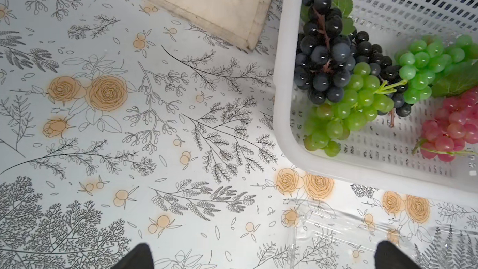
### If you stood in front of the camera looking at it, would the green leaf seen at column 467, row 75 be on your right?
no

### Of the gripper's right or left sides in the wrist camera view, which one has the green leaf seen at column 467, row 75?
right

